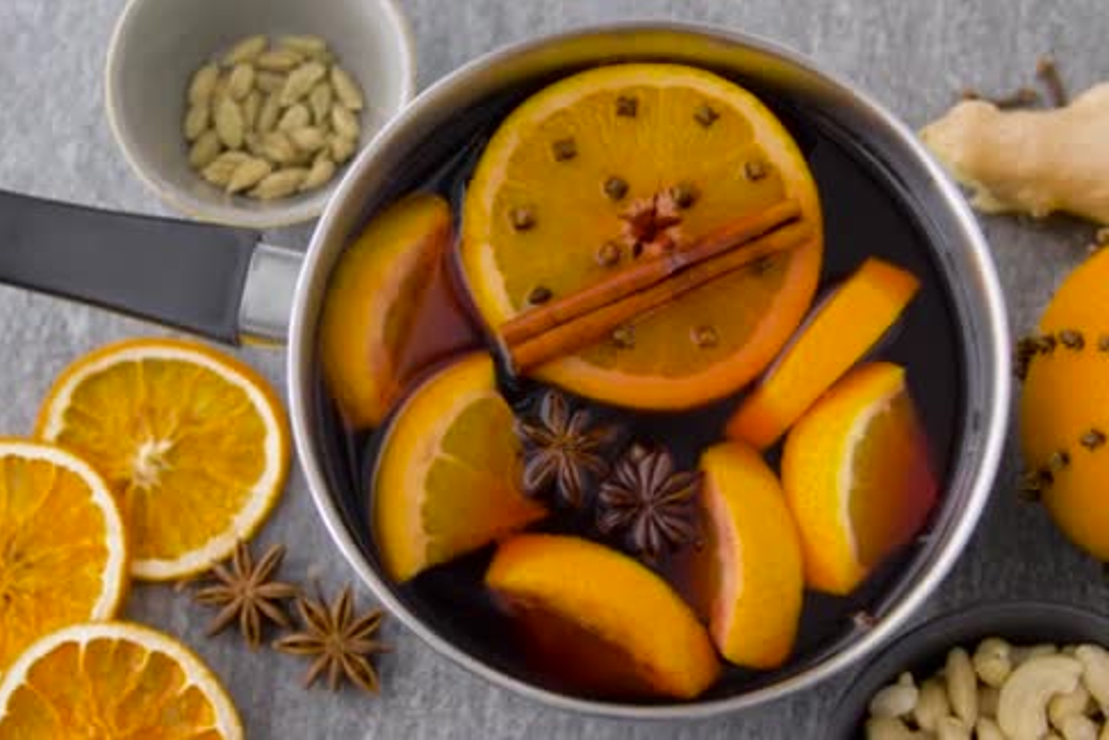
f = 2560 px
| depth at the orange slice with cloves seen at (629, 210) | 58.1 cm |
| farther of the spot at (76, 574) and the star anise seen at (650, 504) | the spot at (76, 574) |
| dist the spot at (105, 520) to the orange slice with cloves seen at (629, 210) | 16.9 cm |
